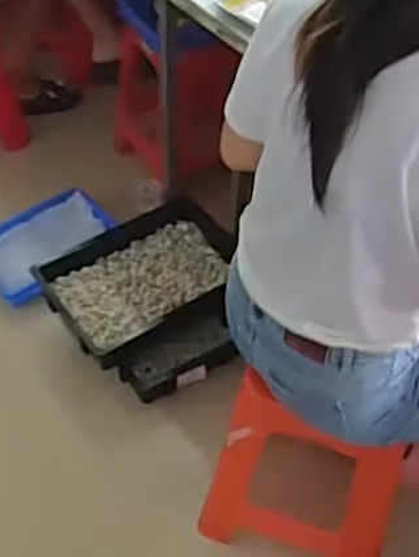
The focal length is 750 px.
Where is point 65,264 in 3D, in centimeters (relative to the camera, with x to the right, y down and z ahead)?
(-32.7, -3.1, 168.3)

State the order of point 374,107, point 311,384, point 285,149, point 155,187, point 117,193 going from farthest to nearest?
point 117,193
point 155,187
point 311,384
point 285,149
point 374,107

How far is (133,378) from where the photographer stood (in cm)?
159.7

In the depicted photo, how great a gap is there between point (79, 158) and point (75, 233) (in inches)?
19.93

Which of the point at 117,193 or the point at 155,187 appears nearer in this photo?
the point at 155,187

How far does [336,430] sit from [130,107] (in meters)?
1.22

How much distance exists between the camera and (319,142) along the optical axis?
2.682 feet

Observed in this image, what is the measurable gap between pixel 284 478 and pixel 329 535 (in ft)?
0.46

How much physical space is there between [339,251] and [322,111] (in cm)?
16.3

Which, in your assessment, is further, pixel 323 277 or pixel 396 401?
pixel 396 401

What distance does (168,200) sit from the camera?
1.79 metres

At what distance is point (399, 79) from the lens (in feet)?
2.41

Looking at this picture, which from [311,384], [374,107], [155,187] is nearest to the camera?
[374,107]

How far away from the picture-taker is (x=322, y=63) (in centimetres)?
78.6

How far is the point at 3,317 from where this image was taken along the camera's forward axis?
179.6 cm

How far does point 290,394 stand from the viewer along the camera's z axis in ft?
3.44

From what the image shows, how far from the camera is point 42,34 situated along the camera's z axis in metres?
2.13

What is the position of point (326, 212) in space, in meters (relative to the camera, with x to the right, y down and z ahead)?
(0.130, -0.074, 0.839)

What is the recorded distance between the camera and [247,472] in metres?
1.31

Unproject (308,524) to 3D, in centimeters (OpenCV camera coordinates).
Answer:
(17.8, 44.6, 134.0)

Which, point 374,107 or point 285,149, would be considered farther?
point 285,149

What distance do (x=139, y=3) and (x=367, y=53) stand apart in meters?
1.10

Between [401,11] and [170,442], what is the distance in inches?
45.82
